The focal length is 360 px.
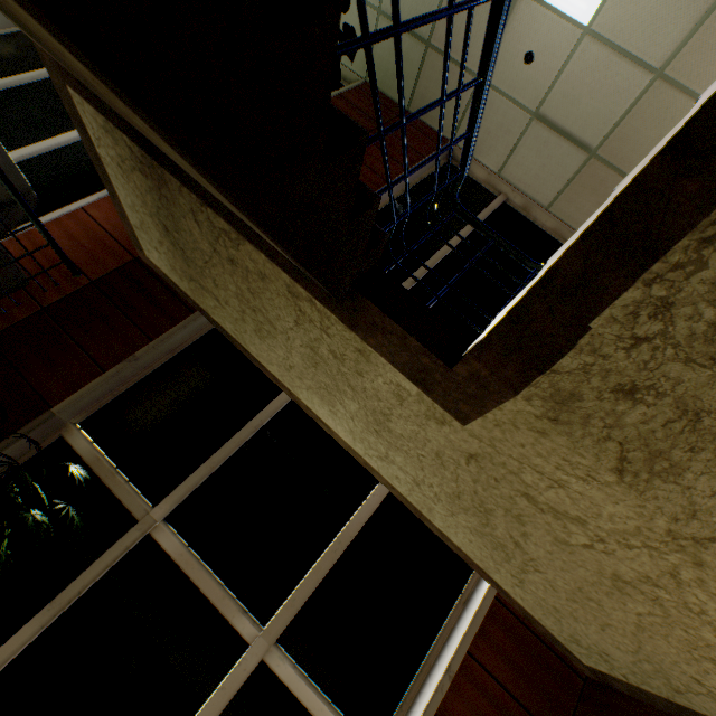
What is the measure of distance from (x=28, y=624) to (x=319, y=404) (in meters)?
2.67

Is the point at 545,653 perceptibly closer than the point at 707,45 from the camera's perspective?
Yes

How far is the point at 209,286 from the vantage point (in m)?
3.10

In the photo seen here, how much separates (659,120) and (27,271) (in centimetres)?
724

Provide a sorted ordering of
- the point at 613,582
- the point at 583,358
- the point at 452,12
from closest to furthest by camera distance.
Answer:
the point at 452,12 → the point at 583,358 → the point at 613,582

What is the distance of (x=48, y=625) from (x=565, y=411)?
3.87 meters

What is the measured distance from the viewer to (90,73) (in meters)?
0.63

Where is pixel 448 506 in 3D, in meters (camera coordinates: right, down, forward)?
(0.68, 1.12, 2.71)

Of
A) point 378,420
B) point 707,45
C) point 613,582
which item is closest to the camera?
point 613,582

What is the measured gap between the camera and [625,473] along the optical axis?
134 centimetres

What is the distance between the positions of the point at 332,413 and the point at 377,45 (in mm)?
6461

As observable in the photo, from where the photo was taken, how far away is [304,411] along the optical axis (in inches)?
143

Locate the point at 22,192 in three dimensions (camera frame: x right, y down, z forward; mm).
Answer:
(-2832, -1395, 3025)

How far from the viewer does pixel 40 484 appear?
10.1 feet

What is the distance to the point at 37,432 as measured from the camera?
3.12m

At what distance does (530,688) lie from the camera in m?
3.00

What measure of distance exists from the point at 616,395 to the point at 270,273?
183cm

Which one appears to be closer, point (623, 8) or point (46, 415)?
point (46, 415)

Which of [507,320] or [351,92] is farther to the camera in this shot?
[351,92]

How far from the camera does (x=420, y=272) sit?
4945 millimetres

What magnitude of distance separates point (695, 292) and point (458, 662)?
330cm

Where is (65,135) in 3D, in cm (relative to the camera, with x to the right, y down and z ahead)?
(-388, -295, 475)

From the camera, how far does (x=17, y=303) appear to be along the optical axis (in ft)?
11.5
